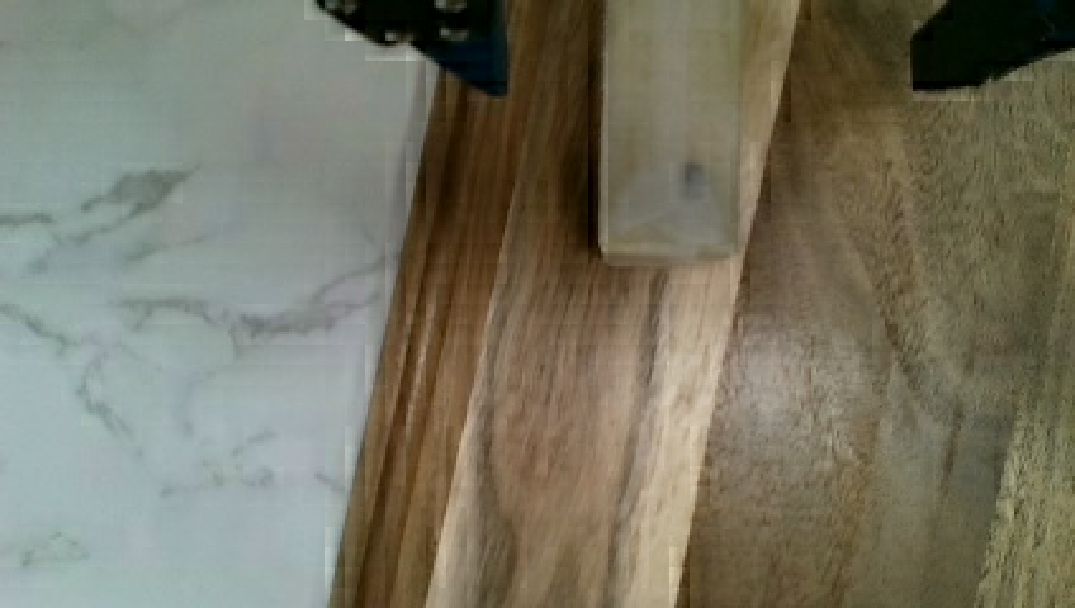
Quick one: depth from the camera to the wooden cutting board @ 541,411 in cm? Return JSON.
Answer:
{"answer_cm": 20.9}
